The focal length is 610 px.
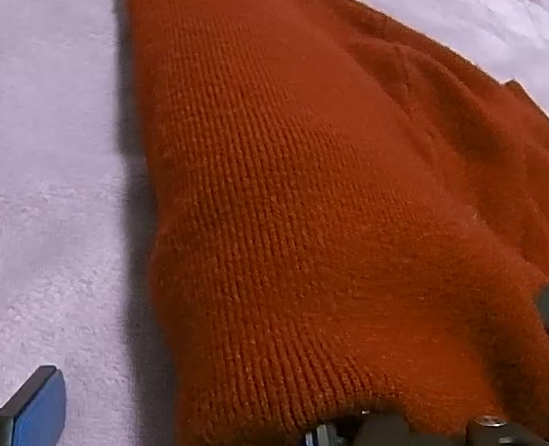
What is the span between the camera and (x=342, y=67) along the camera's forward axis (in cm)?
20.1

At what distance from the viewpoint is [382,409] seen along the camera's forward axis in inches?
4.46

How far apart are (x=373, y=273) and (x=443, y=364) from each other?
27mm

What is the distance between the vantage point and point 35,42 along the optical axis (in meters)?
0.238

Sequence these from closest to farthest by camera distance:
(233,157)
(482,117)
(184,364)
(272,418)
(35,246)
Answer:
(272,418), (184,364), (233,157), (35,246), (482,117)

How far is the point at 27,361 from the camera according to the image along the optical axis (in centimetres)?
14.9

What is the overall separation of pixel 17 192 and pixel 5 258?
0.027 m

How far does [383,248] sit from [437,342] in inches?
1.00

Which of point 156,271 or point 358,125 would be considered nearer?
point 156,271

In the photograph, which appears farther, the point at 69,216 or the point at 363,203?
the point at 69,216

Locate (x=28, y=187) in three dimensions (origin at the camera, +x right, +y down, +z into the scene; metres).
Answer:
(-0.081, -0.012, 0.188)

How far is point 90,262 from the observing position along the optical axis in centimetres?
17.8

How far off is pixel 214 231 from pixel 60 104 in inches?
4.48

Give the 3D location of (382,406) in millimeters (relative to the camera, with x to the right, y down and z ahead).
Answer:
(22, 35, 114)

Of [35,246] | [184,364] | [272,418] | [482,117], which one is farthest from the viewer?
[482,117]

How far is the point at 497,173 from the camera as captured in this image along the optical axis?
0.249m

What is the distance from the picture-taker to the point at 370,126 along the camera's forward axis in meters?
0.172

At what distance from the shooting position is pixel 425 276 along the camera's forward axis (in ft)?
0.458

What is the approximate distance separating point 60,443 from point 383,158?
11.1 centimetres

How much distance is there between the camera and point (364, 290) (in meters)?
0.132

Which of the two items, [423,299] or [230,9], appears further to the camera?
[230,9]

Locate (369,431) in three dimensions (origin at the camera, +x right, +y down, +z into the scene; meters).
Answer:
(0.017, 0.036, 0.101)

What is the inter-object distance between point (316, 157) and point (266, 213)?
0.021 meters
